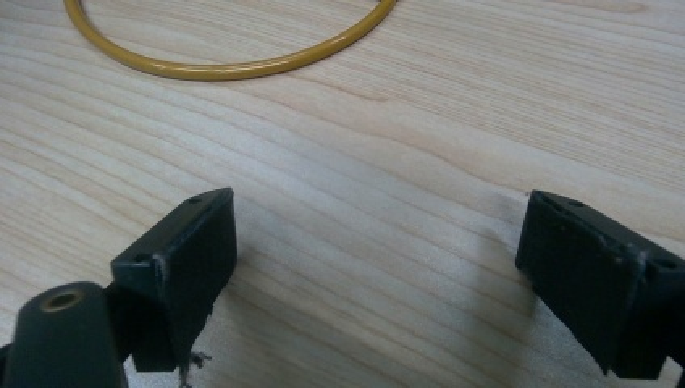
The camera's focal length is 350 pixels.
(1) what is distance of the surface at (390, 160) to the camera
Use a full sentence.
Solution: Along the camera's viewing axis, the surface at (390, 160) is 5.5 inches out.
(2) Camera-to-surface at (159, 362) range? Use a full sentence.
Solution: Judging by eye, the surface at (159, 362) is 2.7 inches from the camera.
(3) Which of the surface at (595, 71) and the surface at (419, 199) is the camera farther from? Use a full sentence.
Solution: As for the surface at (595, 71) and the surface at (419, 199), the farther away is the surface at (595, 71).
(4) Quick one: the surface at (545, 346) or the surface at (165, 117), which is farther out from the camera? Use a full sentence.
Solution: Of the surface at (165, 117) and the surface at (545, 346), the camera is farther from the surface at (165, 117).
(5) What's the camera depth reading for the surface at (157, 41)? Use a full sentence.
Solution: The surface at (157, 41) has a depth from the camera of 6.7 inches.
